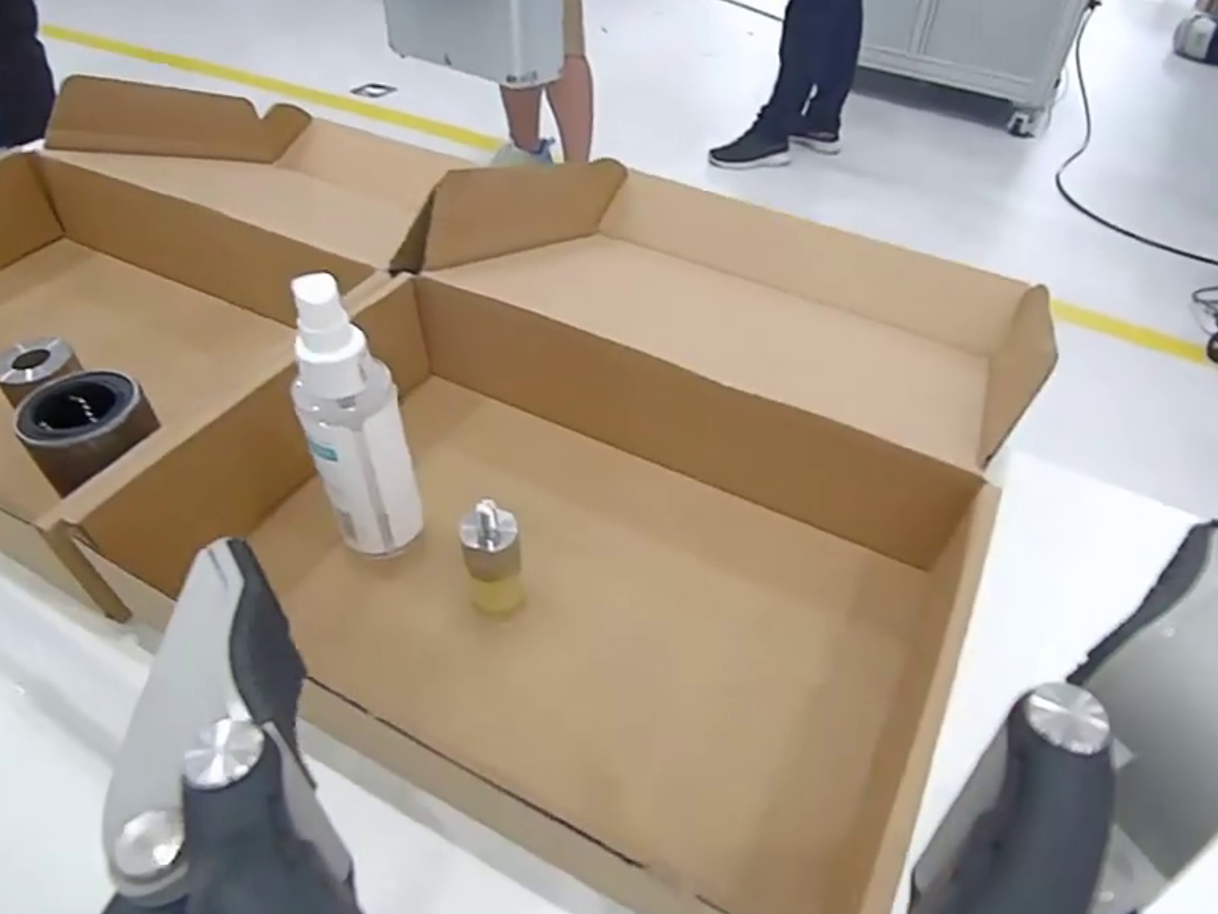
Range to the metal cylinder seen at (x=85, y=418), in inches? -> 13.3 in.
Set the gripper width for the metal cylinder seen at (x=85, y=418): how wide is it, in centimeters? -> 5.0 cm.
